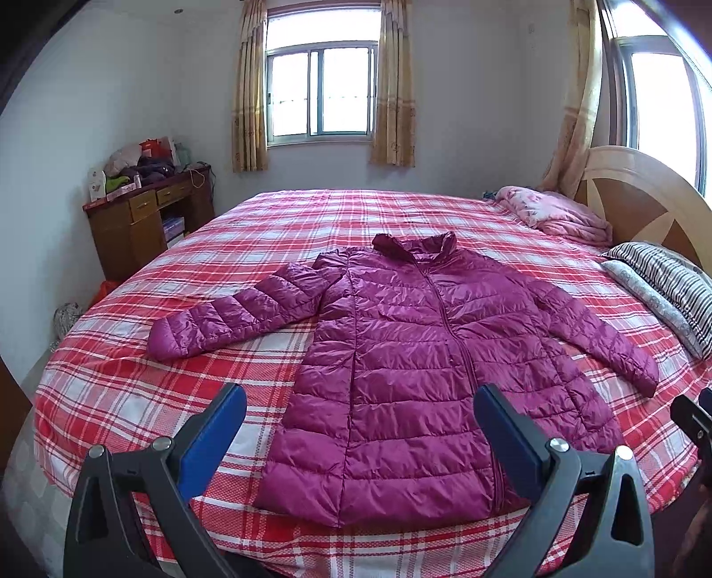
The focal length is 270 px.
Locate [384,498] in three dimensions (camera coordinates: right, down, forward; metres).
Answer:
(0.025, 0.177, 0.204)

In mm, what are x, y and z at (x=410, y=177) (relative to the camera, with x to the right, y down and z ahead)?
(460, -1105, 2157)

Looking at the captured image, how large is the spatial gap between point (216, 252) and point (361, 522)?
2.391 ft

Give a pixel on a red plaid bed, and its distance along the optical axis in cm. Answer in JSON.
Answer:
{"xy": [134, 378], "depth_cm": 29.4}

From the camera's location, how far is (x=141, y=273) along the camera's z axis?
2.002 feet

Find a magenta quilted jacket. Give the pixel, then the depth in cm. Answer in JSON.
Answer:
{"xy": [401, 356], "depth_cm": 35.1}

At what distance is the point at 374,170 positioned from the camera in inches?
85.26

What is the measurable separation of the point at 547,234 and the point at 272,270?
109.0cm

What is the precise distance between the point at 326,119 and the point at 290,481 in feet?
8.421

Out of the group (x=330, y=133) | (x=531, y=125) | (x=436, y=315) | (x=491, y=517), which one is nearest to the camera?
(x=491, y=517)

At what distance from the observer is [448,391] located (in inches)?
12.19

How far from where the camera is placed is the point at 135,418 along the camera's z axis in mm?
243

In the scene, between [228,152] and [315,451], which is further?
[228,152]

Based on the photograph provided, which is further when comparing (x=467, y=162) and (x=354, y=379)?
(x=467, y=162)

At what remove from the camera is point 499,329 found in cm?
38.3

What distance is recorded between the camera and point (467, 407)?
0.939 ft

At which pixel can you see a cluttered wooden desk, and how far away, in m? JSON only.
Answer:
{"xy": [143, 214], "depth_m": 1.375}

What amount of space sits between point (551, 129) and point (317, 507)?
2320 mm

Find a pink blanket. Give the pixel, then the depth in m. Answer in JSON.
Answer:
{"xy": [556, 214], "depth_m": 0.929}

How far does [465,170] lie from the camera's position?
2055 millimetres

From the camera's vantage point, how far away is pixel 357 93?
6.121 ft

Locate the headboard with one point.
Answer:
[645,200]
